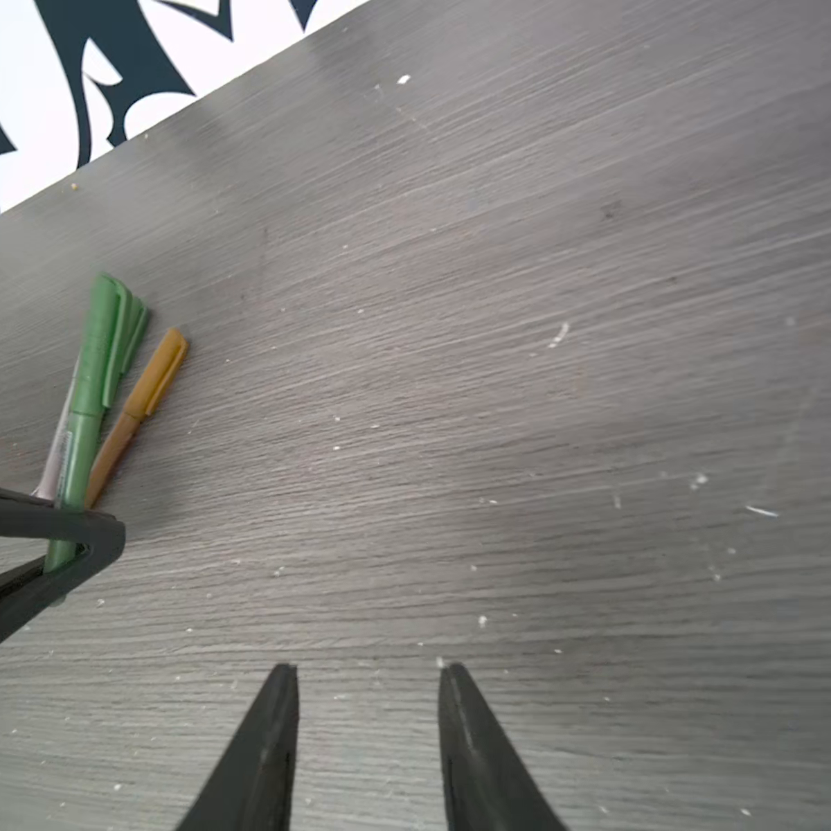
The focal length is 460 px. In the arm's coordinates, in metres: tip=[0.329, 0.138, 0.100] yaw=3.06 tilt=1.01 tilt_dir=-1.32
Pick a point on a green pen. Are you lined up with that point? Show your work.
Green pen: pixel (116, 318)
Going straight down, the gripper lands at: (481, 676)
Gap right in the image ≈ -0.206 m
Gap up in the image ≈ 0.194 m
Image right, in the arm's axes = (cos(yaw), sin(yaw)) = (cos(3.06), sin(3.06)) = (-0.997, 0.082)
Image up, in the arm's axes = (-sin(yaw), cos(yaw)) = (-0.082, -0.997)
Move = gap right · image right + gap up · image up = -0.206 · (-0.997, 0.082) + 0.194 · (-0.082, -0.997) = (0.189, -0.210) m
New position = tip + move = (0.329, 0.138) + (0.189, -0.210) = (0.518, -0.072) m
Distance to move = √(0.189² + (-0.210)²) = 0.283 m
Lined up (within 0.02 m)? 0.283 ≥ 0.02, so no
